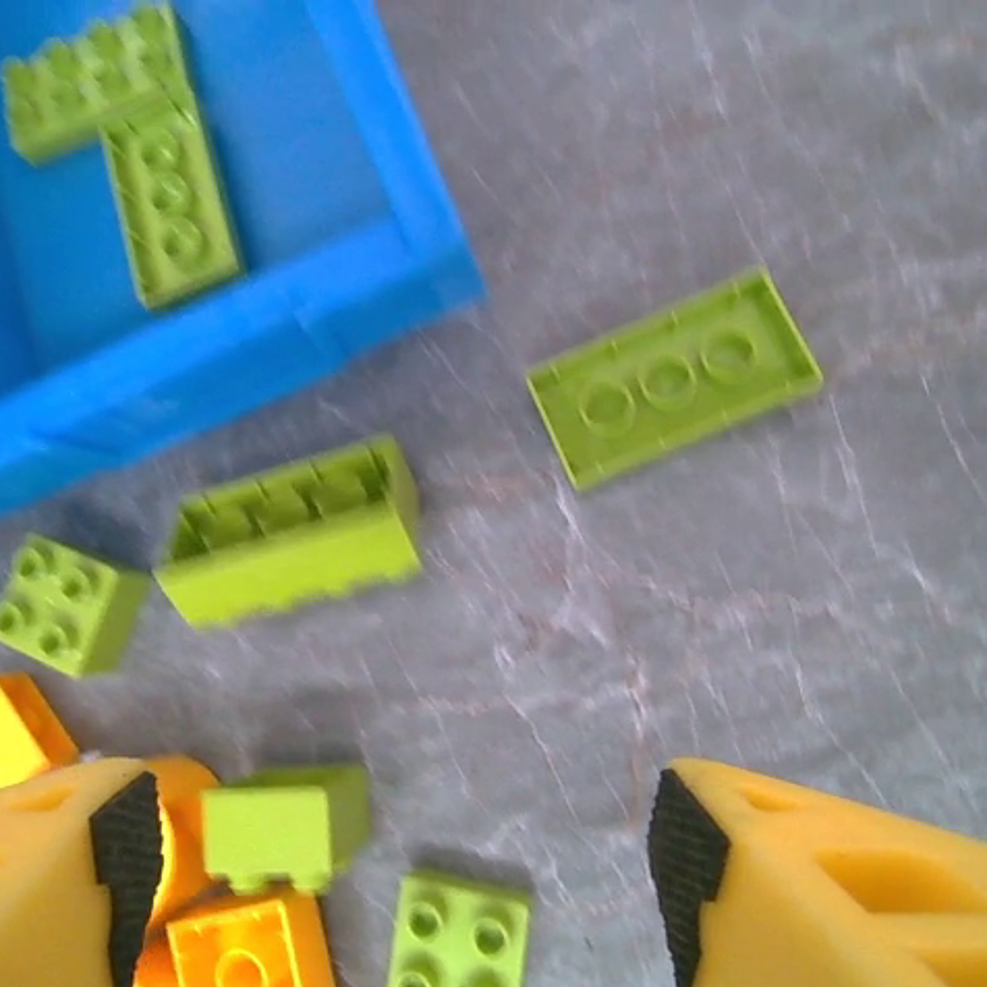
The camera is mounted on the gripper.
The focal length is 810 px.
**Question:** Which way should the long green brick at pixel (x=156, y=146) slide to reach the farther side edge of the photo, left or right?
**Answer:** right

**Question:** Scanning the photo from top to bottom, do you reach the lime-green plastic oblong brick at pixel (x=69, y=610) after the long green brick at pixel (x=156, y=146)?
**Answer:** yes

**Question:** Which side of the frame, right or left, would you cut away to lose the long green brick at pixel (x=156, y=146) while keeping the smaller orange brick at pixel (x=1, y=737)?
**Answer:** right

